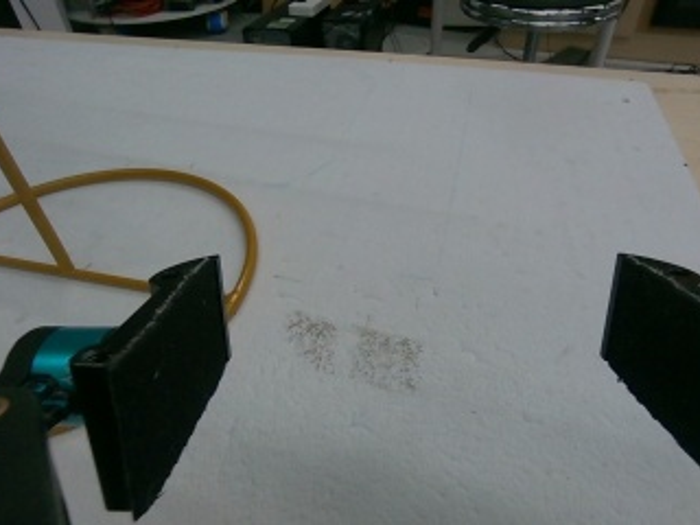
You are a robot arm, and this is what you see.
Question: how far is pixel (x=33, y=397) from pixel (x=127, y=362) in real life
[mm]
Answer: 11 mm

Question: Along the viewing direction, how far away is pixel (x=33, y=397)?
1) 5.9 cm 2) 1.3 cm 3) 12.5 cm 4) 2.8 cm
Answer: 1)

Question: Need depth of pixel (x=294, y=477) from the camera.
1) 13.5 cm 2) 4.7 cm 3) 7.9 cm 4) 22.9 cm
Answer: 1)

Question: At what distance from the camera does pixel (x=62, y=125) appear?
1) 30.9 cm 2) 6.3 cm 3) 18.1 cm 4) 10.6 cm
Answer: 1)

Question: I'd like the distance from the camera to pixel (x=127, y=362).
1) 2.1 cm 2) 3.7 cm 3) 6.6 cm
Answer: 3)

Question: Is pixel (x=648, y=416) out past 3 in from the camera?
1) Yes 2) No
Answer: 1)

